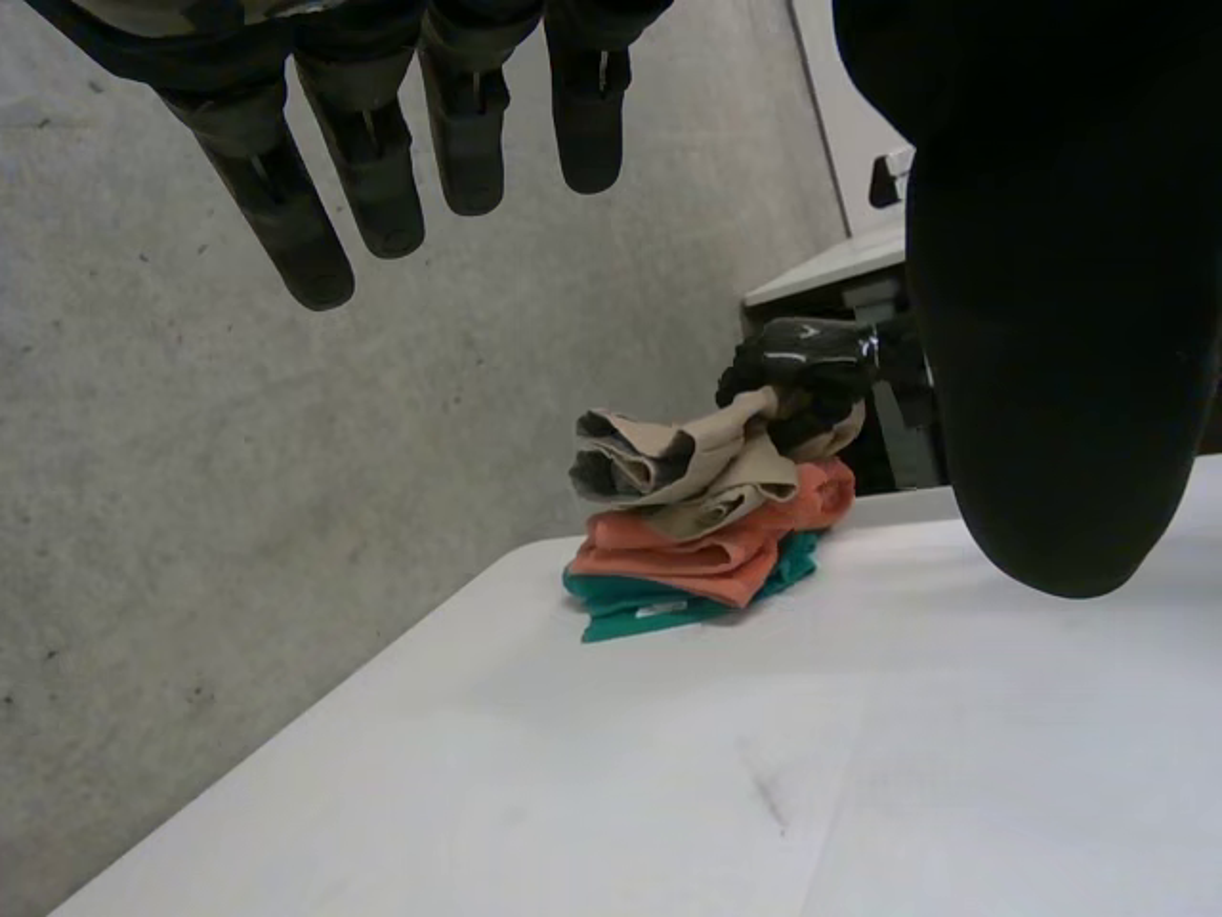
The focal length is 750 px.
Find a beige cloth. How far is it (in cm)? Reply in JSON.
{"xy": [760, 476], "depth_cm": 57.4}
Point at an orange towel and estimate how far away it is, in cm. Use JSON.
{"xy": [722, 564], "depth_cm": 58.3}
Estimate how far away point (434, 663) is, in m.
0.727
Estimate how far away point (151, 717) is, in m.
0.621
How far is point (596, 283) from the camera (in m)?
1.272
